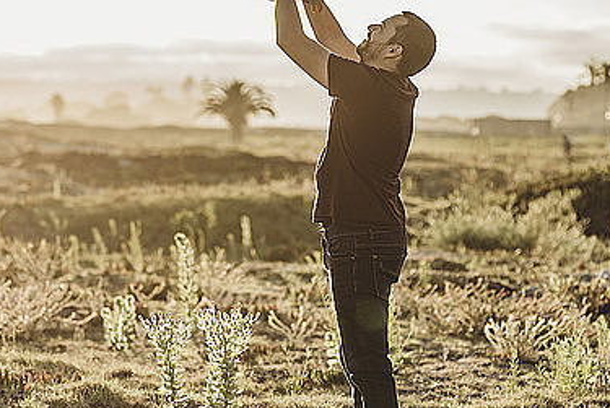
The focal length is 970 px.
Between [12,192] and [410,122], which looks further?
[12,192]

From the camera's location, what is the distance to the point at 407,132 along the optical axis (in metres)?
4.58

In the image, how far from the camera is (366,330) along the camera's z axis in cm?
452

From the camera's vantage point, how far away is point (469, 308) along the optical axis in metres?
11.0

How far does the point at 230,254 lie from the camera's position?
60.1 feet

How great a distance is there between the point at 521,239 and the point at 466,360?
313 inches

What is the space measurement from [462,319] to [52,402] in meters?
5.05

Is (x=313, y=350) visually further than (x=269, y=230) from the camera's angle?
No

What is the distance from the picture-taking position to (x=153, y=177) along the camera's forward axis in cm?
3591

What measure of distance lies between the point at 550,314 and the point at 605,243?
25.9ft

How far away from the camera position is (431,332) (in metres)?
10.8

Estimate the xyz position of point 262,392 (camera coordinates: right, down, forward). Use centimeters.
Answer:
(-36, 158, 818)

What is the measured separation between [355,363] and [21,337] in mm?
6743

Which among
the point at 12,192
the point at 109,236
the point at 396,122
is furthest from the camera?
the point at 12,192

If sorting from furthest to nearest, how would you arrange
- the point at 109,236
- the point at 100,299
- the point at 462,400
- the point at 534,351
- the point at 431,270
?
the point at 109,236 > the point at 431,270 > the point at 100,299 > the point at 534,351 > the point at 462,400

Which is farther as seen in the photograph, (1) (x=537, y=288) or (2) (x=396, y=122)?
(1) (x=537, y=288)

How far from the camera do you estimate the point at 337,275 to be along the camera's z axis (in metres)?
4.52

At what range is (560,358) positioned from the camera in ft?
26.4

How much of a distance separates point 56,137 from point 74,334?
6310 cm

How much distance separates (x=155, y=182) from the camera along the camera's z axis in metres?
34.9

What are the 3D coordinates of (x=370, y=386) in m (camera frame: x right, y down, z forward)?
(0.30, 0.85, 4.59)

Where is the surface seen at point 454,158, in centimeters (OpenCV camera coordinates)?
(747, -228, 4928)

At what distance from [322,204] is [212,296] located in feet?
26.3
